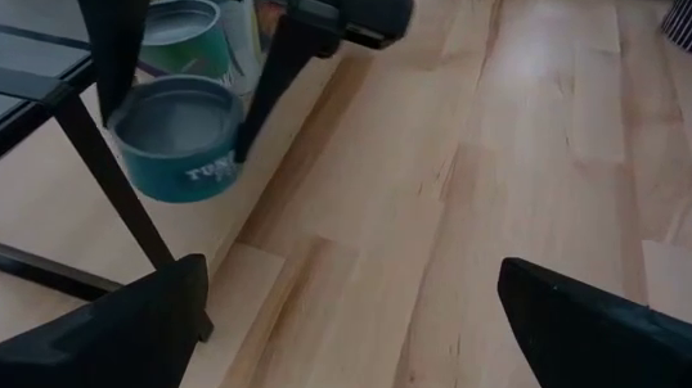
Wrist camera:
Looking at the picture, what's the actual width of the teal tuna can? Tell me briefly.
Maybe 5.5 cm.

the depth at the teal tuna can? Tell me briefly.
It's about 20.0 cm away.

